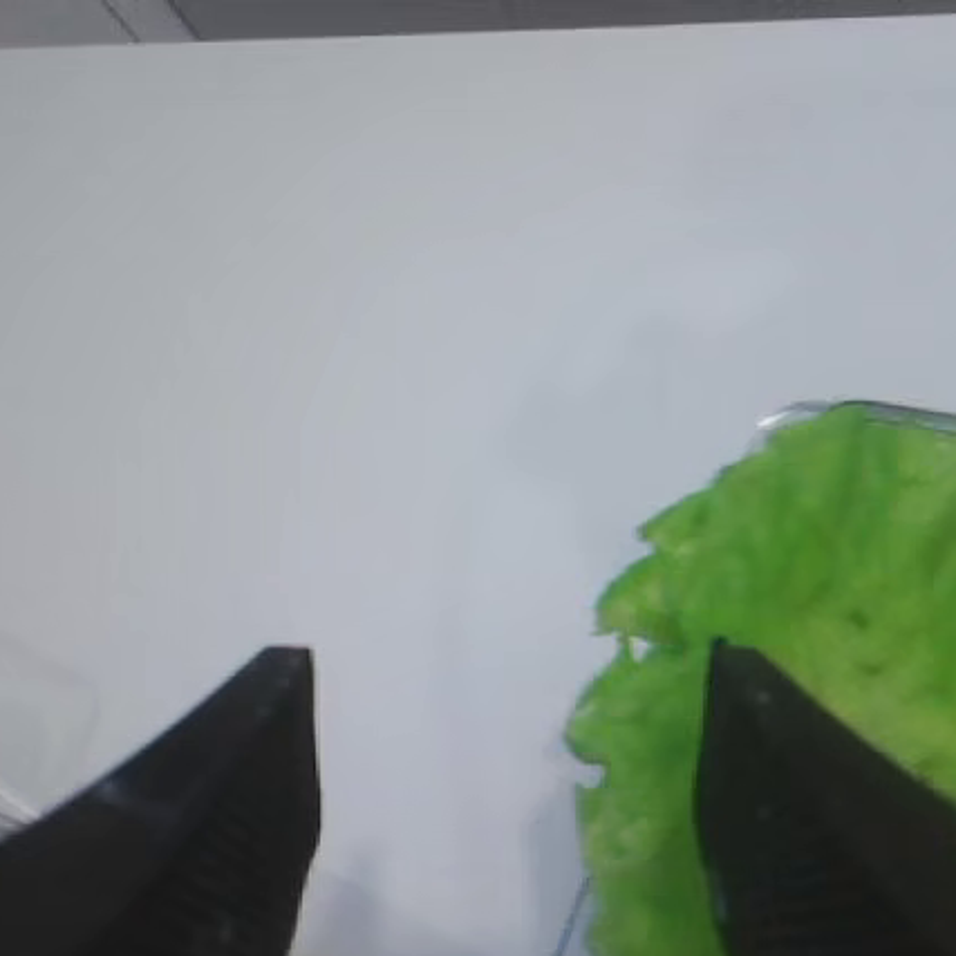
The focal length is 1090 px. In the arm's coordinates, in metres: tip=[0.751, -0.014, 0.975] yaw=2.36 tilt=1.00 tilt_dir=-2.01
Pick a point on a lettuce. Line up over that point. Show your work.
Lettuce: pixel (905, 672)
Going straight down, the gripper lands at: (619, 867)
Gap right in the image: about 0.035 m
Gap up in the image: about 0.037 m
Image right, in the arm's axes = (cos(yaw), sin(yaw)) = (cos(2.36), sin(2.36)) = (-0.710, 0.704)
Image up, in the arm's axes = (-sin(yaw), cos(yaw)) = (-0.704, -0.710)
Move = gap right * image right + gap up * image up = 0.035 * (-0.710, 0.704) + 0.037 * (-0.704, -0.710) = (-0.051, -0.002) m
New position = tip + move = (0.751, -0.014) + (-0.051, -0.002) = (0.700, -0.016) m
Distance to move = sqrt((-0.051)^2 + (-0.002)^2) = 0.051 m
Already lined up (within 0.02 m)? 0.051 >= 0.02, so no
